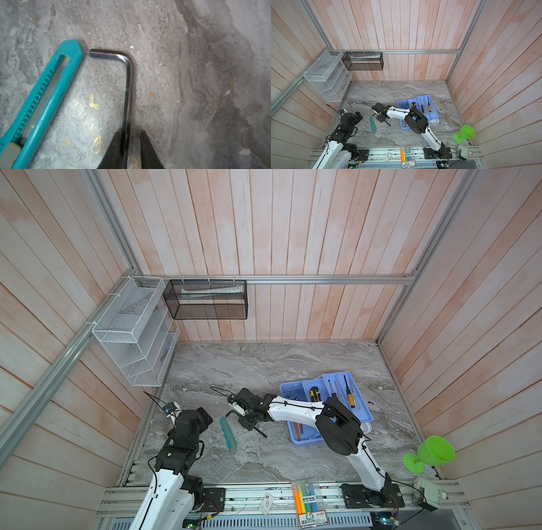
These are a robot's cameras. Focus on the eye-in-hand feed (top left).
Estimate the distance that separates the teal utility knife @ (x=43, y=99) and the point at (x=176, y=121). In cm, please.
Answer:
13.9 cm
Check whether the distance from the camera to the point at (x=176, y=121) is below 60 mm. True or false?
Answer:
false
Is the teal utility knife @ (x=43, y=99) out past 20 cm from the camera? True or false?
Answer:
false
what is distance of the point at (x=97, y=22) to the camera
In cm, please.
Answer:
9.9 cm
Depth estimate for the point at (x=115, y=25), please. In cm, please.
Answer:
10.0 cm
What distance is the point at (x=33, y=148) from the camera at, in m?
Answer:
0.088 m
